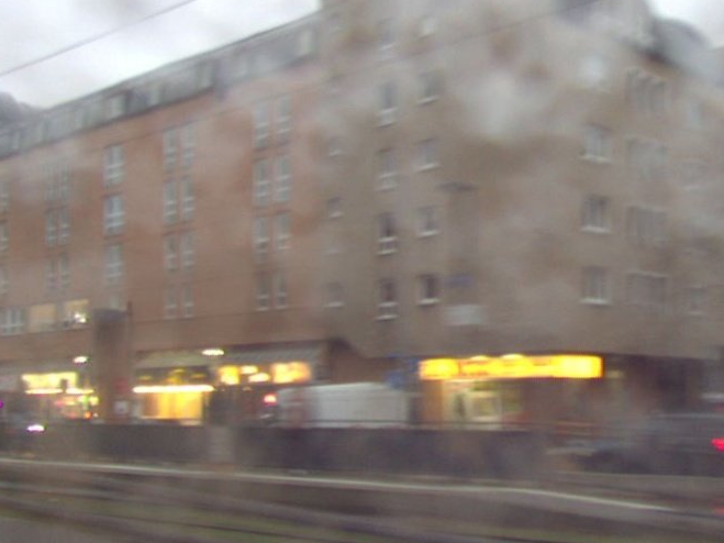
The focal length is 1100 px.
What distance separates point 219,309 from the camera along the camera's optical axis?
56204 mm

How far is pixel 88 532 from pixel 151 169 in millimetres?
48922

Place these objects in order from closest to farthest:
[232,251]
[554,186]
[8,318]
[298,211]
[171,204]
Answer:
[554,186] → [298,211] → [232,251] → [171,204] → [8,318]

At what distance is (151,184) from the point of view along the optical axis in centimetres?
6159

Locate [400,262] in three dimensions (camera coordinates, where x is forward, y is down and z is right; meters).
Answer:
(46.22, -0.37, 1.66)

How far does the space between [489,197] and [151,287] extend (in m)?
24.5

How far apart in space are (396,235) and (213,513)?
34.2 meters

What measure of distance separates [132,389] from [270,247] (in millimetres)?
15868

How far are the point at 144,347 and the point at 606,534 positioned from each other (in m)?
50.7

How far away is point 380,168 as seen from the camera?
157 ft

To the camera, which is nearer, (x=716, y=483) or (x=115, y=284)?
(x=716, y=483)

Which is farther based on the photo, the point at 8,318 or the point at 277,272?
the point at 8,318

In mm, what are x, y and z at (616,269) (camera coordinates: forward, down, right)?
(43168, -101, 10198)

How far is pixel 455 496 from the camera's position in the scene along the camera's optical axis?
1438cm

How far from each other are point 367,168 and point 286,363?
10.1m

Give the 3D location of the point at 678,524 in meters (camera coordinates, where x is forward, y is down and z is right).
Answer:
(11.98, 2.77, 3.59)

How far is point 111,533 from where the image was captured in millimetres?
13833

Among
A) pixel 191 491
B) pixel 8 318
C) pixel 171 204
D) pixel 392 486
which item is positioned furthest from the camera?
pixel 8 318

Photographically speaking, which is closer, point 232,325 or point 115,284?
point 232,325

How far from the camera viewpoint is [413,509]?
1466 centimetres

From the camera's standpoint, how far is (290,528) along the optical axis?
1423cm

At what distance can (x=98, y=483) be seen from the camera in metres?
20.5

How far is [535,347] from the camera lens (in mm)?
40622
